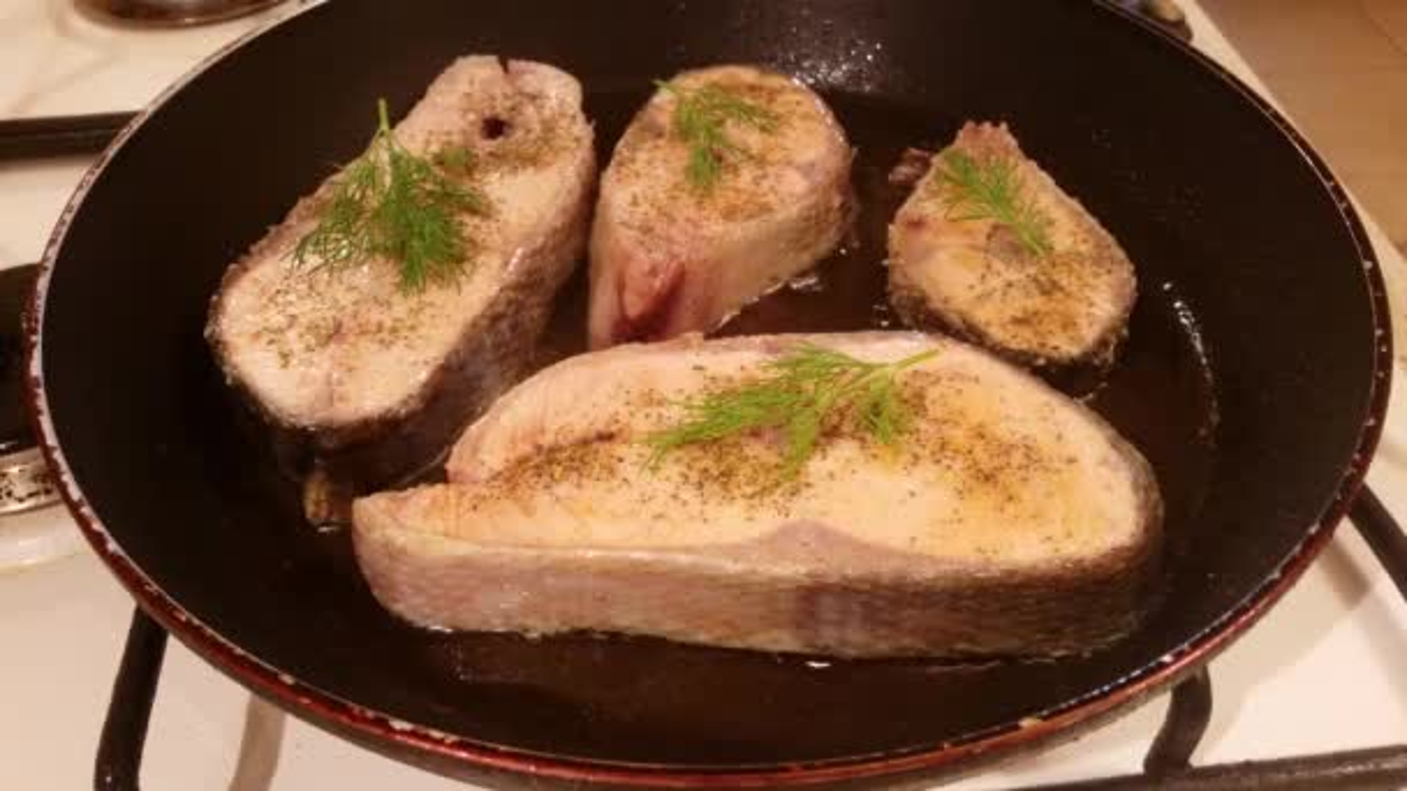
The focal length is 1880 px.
Estimate the physical length of the dill sprig seen at x=799, y=403 from the picture. Reply in plain English.
The real-world length of the dill sprig seen at x=799, y=403 comes to approximately 6.0 centimetres.
Give me the depth of the dill sprig seen at x=799, y=403. Reply in plain English.
The camera sees the dill sprig seen at x=799, y=403 at a depth of 37.2 centimetres.
